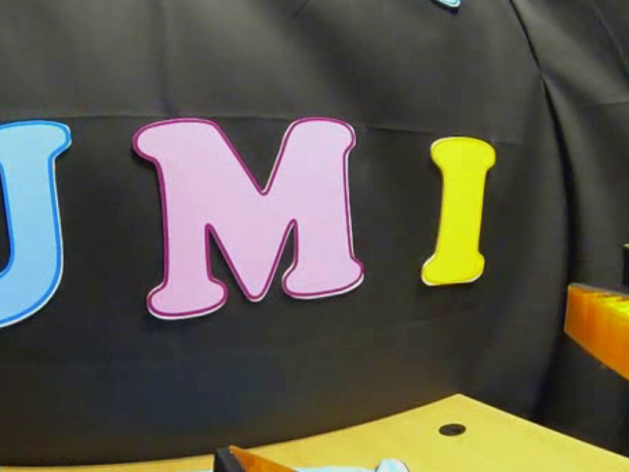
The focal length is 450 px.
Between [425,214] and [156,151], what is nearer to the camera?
[156,151]

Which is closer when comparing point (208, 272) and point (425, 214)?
point (208, 272)

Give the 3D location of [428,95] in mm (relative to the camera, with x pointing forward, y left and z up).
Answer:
(836, -254, 302)

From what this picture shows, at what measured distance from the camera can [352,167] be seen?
0.722 m

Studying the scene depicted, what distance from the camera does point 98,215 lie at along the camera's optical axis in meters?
0.527

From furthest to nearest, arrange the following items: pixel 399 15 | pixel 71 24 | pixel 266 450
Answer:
1. pixel 399 15
2. pixel 266 450
3. pixel 71 24

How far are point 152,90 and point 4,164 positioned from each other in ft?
0.795

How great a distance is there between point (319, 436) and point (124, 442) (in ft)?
1.150

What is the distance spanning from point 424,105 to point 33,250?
74.7 centimetres

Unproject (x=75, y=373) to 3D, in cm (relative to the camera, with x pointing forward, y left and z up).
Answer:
(53.8, 33.0, -23.1)

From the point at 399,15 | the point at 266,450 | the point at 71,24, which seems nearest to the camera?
the point at 71,24

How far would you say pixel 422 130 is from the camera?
814 millimetres

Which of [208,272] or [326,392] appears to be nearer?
[208,272]

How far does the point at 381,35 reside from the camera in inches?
31.48

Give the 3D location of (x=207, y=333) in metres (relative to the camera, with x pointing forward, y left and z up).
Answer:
(0.620, 0.151, -0.162)

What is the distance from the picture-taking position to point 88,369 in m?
0.545

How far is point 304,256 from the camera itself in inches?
26.49

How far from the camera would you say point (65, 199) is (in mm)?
503

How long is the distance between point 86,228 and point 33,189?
0.093 meters

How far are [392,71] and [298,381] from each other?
0.645 meters

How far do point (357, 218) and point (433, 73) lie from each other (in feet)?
1.367

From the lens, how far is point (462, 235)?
848 mm

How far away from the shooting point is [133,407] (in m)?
0.589
